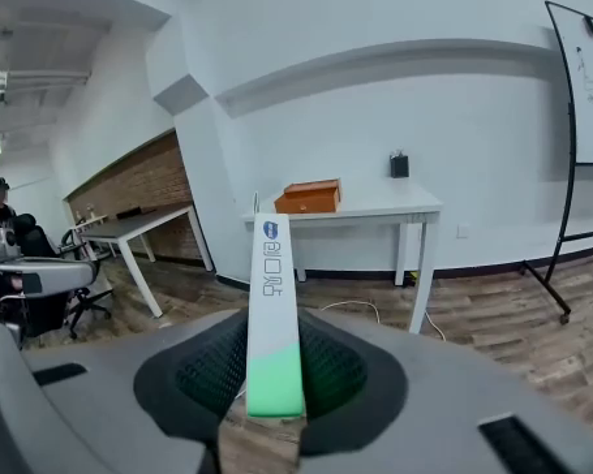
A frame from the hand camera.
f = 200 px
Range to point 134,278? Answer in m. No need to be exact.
1.32
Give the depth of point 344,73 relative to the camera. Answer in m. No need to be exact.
1.03
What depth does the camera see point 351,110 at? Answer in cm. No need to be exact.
114
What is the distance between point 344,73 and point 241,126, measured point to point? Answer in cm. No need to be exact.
87
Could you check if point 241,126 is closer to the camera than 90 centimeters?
No.
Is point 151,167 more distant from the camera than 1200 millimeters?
Yes.
